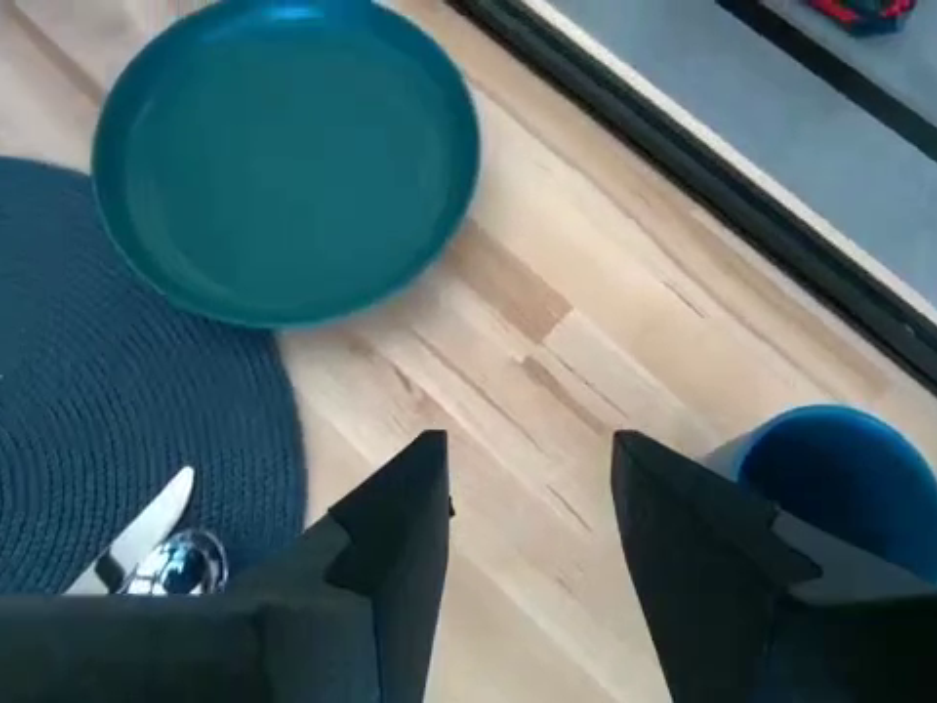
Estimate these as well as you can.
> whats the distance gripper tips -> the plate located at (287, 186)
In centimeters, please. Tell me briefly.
The gap between the jaw tips and the plate located at (287, 186) is about 29.4 centimeters.
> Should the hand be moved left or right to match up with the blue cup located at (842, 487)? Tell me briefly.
The lateral correction needed for the blue cup located at (842, 487) is to the right.
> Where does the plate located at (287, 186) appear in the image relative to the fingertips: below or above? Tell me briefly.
The plate located at (287, 186) appears above the fingertips in the image.
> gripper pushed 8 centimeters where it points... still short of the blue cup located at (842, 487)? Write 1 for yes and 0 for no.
1
